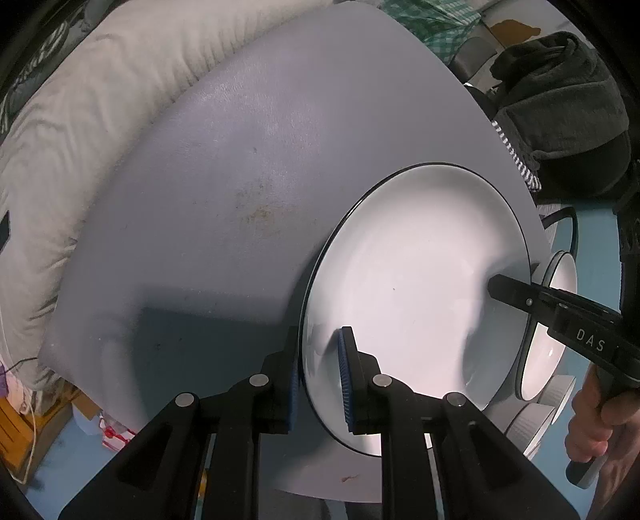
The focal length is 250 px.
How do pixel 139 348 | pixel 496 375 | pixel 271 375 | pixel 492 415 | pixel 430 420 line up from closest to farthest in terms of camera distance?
1. pixel 430 420
2. pixel 271 375
3. pixel 139 348
4. pixel 496 375
5. pixel 492 415

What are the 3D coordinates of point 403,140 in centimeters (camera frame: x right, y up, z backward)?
(5.3, 8.2, -13.2)

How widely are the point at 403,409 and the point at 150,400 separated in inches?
5.64

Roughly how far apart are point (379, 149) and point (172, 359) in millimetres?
168

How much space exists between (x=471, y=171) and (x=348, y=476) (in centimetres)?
25.3

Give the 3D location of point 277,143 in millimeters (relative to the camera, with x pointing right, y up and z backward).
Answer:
(-22, 65, -112)

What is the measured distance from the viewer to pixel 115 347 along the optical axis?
3.92 inches

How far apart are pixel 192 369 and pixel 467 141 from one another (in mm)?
247

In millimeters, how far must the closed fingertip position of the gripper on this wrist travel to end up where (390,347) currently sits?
44

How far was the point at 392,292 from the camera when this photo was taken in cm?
13.2

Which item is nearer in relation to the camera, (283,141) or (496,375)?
(283,141)

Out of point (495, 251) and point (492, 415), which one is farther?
point (492, 415)

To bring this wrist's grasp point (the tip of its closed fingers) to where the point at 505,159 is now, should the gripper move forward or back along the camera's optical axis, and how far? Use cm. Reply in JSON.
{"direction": "forward", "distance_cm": 3.4}

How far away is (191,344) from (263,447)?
3.54 inches

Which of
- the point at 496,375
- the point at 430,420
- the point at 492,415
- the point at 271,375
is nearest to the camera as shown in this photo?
the point at 430,420

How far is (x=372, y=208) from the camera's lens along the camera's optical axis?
111mm

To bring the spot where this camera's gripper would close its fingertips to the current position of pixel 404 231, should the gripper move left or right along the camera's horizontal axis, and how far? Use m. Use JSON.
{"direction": "right", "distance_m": 0.046}

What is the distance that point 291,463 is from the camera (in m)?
0.142

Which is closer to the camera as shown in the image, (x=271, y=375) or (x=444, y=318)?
(x=271, y=375)

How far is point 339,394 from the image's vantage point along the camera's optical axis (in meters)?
0.114

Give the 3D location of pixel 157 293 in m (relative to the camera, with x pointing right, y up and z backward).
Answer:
(-0.083, -0.012, -0.105)

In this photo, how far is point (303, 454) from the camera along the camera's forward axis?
0.471 ft

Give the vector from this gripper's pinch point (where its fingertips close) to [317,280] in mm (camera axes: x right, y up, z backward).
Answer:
(0, 30, 22)

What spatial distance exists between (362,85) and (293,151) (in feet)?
0.222

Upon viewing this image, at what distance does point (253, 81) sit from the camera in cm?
10.2

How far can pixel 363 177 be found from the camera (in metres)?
0.129

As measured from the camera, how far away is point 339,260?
11.4cm
